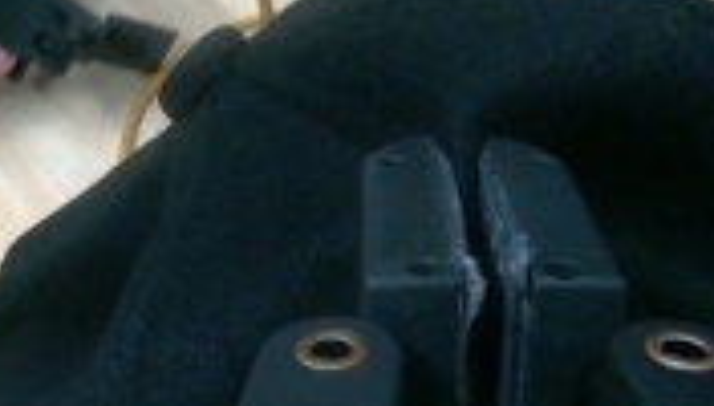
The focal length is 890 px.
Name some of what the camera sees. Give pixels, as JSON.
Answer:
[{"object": "cap", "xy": [647, 95]}]

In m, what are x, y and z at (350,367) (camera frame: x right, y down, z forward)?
(0.000, 0.013, 0.071)

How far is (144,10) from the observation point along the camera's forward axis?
0.468 m

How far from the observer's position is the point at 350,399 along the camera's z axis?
0.067 m

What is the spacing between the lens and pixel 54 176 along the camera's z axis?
0.406 m

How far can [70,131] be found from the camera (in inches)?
16.62

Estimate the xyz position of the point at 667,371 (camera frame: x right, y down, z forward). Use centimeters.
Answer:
(2.4, 1.3, 6.9)

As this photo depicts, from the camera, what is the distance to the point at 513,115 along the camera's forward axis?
0.116 meters

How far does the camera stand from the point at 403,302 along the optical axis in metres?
0.078

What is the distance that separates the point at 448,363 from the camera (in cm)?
8.0

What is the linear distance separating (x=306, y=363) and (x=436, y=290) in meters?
0.014

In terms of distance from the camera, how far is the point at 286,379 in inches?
2.73
